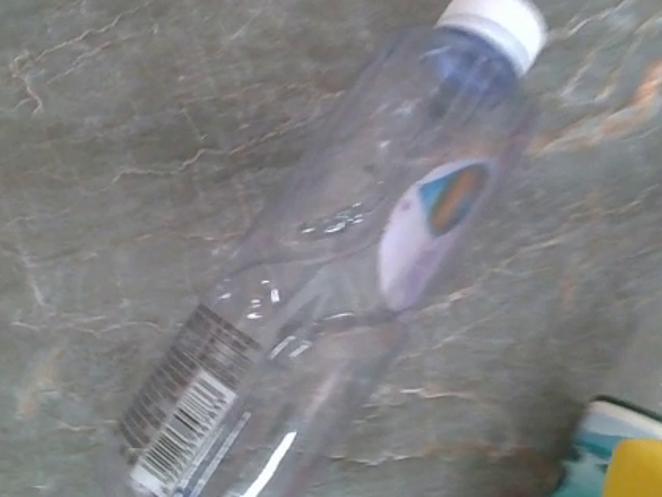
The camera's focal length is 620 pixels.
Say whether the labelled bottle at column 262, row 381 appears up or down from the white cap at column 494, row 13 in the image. down
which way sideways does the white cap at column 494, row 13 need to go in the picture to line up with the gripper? left
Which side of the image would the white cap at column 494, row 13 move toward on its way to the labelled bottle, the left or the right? left
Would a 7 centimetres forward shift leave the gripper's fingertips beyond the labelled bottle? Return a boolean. true
